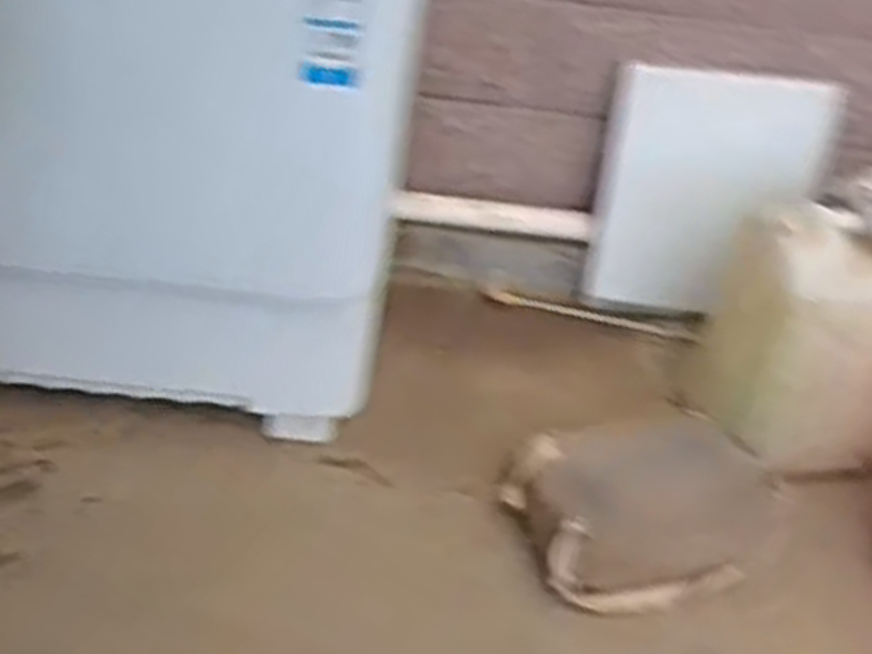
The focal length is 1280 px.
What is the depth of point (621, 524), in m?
1.733
